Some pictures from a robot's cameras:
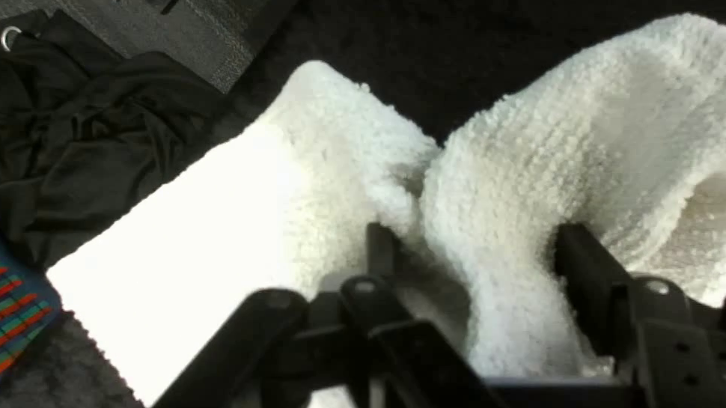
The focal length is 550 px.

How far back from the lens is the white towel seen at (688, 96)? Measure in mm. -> About 128 mm.
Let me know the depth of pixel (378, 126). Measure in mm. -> About 158 mm.
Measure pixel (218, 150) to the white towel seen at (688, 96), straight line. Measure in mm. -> About 130 mm.
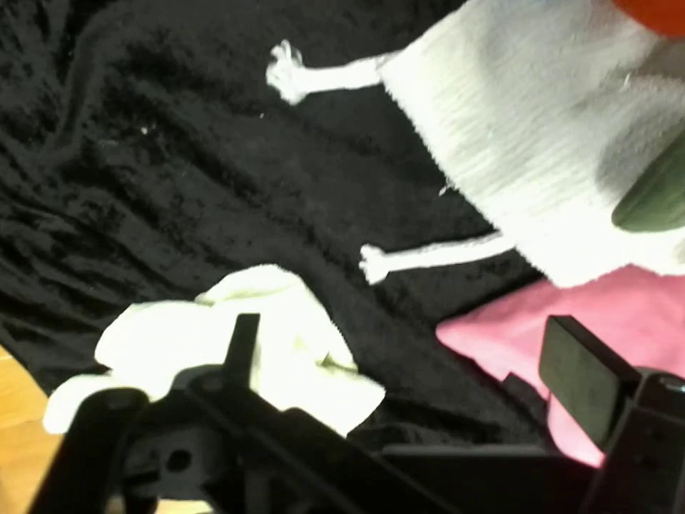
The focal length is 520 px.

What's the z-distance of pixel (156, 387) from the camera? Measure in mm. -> About 350 mm.
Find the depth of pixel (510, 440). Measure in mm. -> About 397 mm.
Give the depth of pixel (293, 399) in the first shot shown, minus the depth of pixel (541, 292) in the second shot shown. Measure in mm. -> -206 mm.
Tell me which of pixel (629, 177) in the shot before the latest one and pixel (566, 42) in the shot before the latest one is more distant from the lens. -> Pixel (566, 42) in the shot before the latest one.
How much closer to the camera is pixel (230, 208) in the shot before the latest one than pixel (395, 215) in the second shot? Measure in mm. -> 166 mm.
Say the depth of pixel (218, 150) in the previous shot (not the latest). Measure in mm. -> About 171 mm.
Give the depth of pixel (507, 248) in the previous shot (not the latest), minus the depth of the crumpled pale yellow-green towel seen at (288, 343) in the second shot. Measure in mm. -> -210 mm.
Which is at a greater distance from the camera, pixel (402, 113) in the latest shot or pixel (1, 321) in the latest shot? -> Pixel (1, 321) in the latest shot.
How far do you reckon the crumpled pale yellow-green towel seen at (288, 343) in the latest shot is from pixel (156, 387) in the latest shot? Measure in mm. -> About 97 mm.
